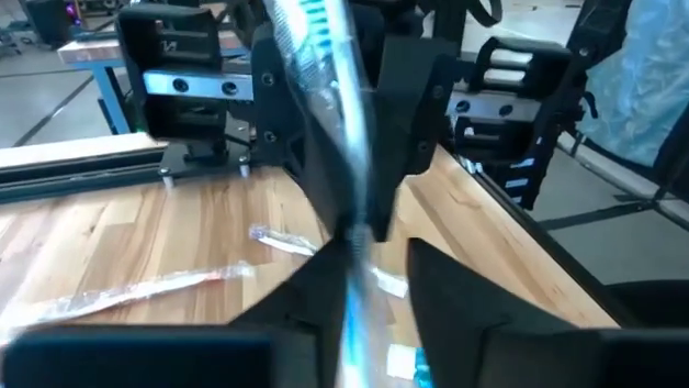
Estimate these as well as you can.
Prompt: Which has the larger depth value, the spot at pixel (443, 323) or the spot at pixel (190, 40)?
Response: My answer is the spot at pixel (190, 40).

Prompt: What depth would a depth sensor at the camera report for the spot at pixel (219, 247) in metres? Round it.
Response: 0.4 meters or so.

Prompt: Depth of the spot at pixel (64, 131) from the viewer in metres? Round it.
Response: Estimated at 2.6 meters.

